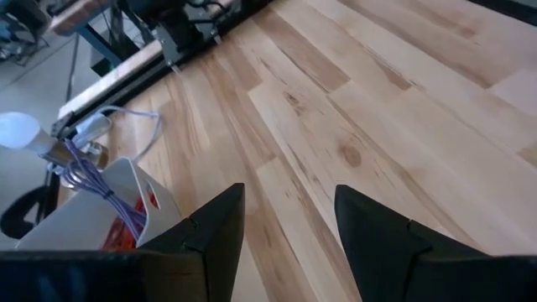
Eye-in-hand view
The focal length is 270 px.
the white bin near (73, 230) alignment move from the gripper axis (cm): left 27.8; down 16.7
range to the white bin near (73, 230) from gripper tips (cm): 38.6
